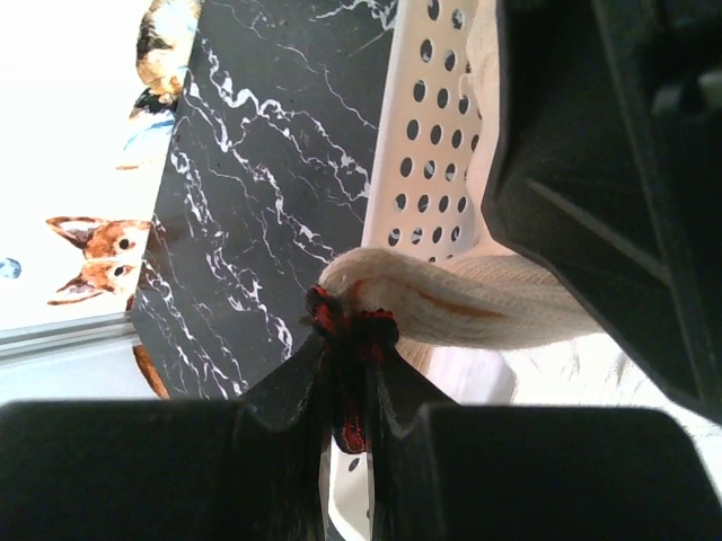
the point at column 357, row 250 vs the point at column 270, row 62 closest	point at column 357, row 250
distance camera to the point at column 598, row 366 (centimetres)	18.6
range to the point at column 191, row 308 (centimetres)	48.7
deeper of the point at column 587, row 153 and the point at column 91, row 413	point at column 587, row 153
